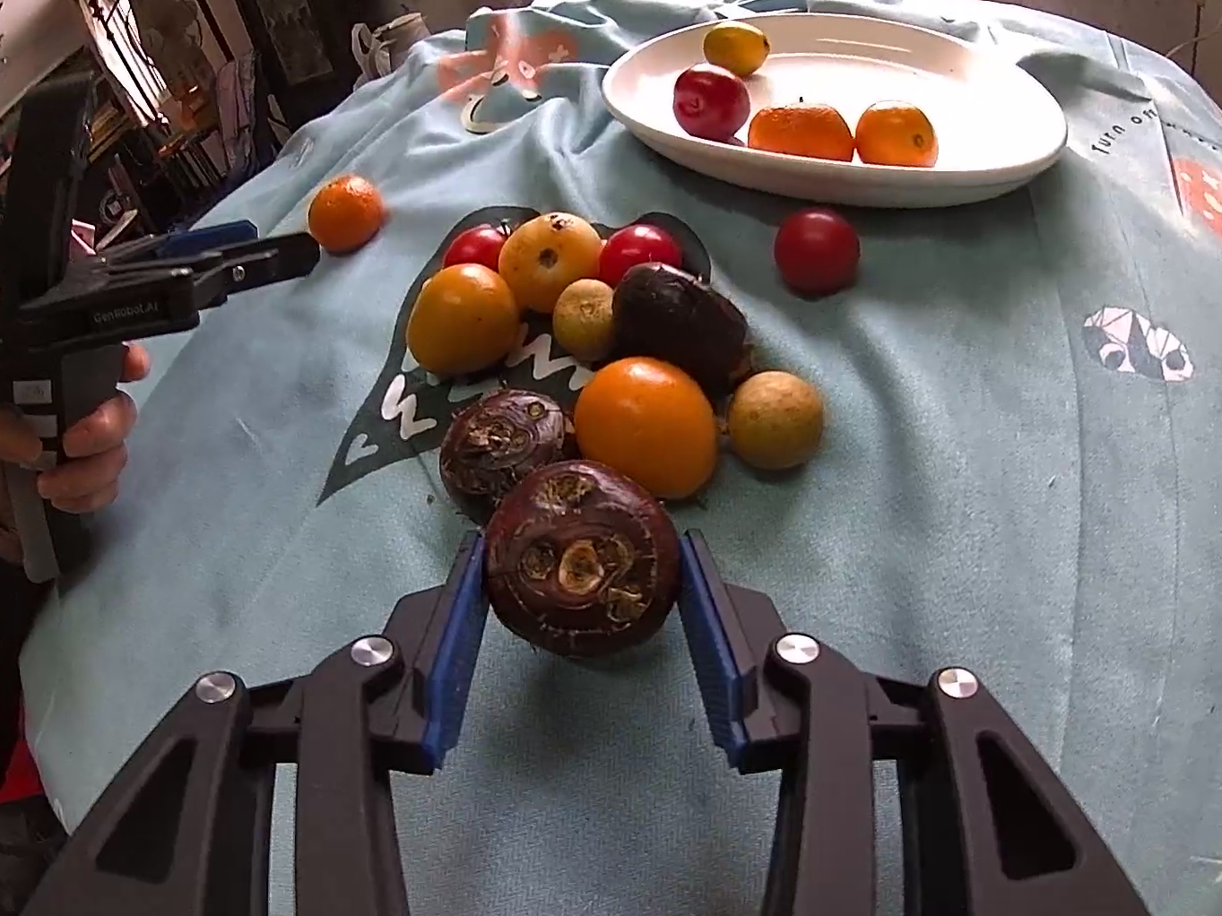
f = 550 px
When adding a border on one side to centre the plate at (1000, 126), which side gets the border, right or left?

right

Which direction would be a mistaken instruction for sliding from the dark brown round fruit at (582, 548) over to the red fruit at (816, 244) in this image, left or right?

left

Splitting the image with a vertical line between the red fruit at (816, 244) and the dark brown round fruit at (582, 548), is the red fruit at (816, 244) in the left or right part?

right

